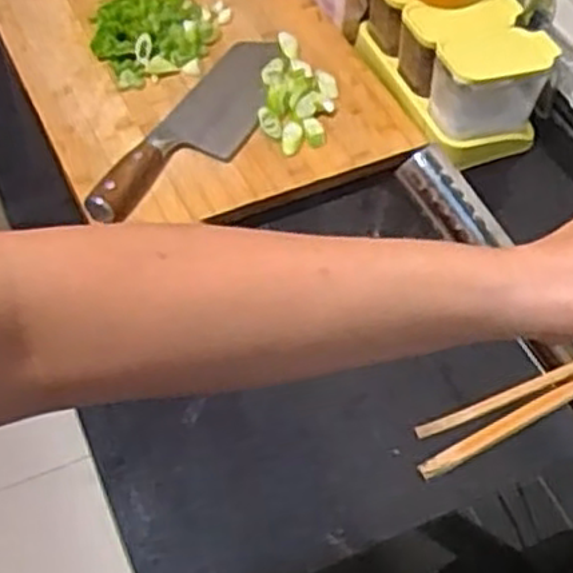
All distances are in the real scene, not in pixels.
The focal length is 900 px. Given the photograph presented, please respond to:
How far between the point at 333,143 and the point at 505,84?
0.559 feet

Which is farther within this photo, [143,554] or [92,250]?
[143,554]

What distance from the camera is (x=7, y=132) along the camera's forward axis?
110.2 centimetres

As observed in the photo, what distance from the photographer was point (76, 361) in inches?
14.07

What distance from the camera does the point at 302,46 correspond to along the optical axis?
3.113 ft

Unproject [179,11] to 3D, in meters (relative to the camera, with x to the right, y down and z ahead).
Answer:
(-0.112, -0.290, 0.946)

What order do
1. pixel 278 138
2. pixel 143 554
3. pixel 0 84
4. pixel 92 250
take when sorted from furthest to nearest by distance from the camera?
pixel 0 84 → pixel 278 138 → pixel 143 554 → pixel 92 250

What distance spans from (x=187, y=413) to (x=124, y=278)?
0.38 metres

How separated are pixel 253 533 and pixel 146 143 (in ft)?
1.22

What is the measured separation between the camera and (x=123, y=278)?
0.35 m

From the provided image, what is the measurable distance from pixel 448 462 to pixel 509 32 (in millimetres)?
608

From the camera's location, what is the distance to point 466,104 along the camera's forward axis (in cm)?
84.2

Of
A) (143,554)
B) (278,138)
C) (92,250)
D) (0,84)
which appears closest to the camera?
(92,250)

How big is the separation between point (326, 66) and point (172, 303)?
0.64 m

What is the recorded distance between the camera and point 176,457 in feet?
2.29

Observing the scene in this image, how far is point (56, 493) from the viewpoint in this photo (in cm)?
140.0

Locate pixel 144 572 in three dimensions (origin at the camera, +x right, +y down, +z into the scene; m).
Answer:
(-0.101, 0.205, 0.646)

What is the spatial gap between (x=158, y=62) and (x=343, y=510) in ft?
1.59

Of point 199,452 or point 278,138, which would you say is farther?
point 278,138

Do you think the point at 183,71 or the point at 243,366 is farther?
the point at 183,71

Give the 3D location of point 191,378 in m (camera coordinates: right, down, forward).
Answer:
(-0.039, 0.038, 0.372)

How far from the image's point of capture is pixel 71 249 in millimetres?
353

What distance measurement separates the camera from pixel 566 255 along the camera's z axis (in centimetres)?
36.2
